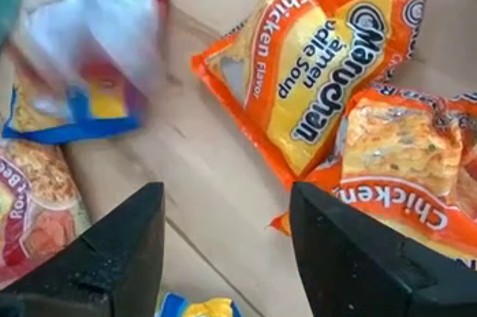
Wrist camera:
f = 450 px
How much more must the gripper move forward for its fingers to be level with the orange packets at (335,37), in cm? Roughly is fine.
Answer:
Approximately 14cm.
If I want the fingers aimed exactly at the orange packets at (335,37), how do I shift them without going forward, in cm? Roughly is fine.
Answer:
Right 6cm; up 2cm.
